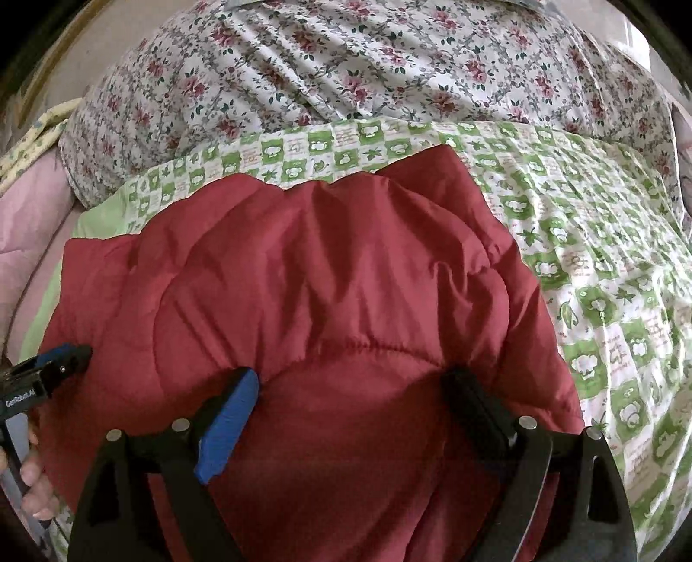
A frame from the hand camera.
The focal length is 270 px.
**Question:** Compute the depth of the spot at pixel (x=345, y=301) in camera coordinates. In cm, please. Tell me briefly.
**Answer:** About 10.7 cm from the camera.

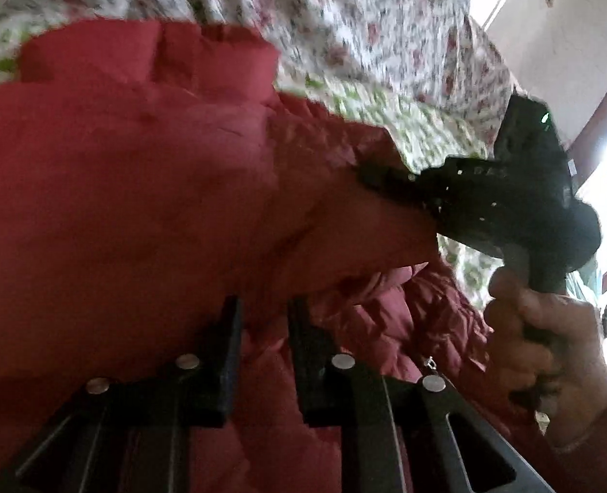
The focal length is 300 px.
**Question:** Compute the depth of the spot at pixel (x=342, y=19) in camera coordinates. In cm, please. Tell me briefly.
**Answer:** About 35.9 cm from the camera.

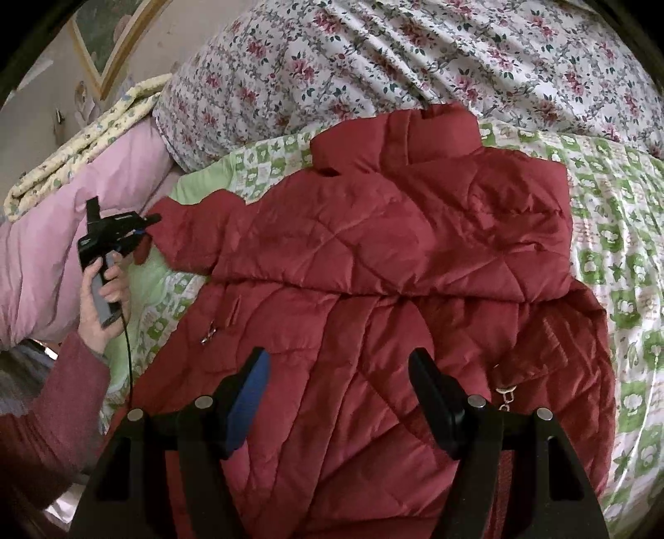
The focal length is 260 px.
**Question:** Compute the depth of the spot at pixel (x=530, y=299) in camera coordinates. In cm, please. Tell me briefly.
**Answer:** About 15.9 cm from the camera.

